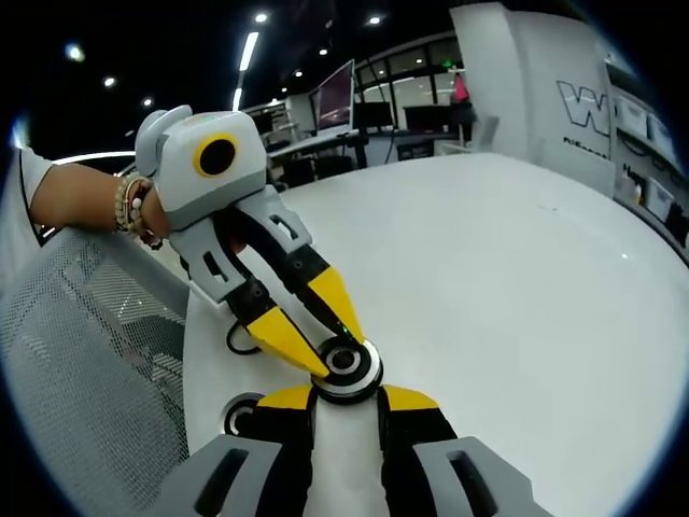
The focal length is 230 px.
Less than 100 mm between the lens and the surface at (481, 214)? No
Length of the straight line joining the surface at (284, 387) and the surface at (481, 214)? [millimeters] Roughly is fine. Roughly 328 mm
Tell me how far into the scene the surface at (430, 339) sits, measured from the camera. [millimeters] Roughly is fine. Roughly 147 mm
